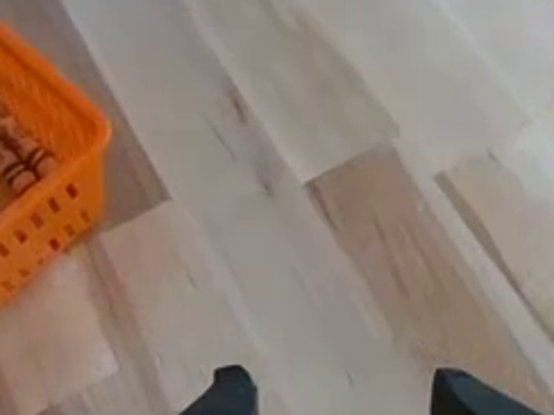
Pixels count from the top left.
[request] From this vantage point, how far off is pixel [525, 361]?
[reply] approx. 24 centimeters
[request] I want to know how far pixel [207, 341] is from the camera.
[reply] approx. 25 centimeters
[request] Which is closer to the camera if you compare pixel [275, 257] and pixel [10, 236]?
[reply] pixel [10, 236]
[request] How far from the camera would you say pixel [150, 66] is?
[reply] approx. 30 centimeters
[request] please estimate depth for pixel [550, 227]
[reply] approx. 26 centimeters
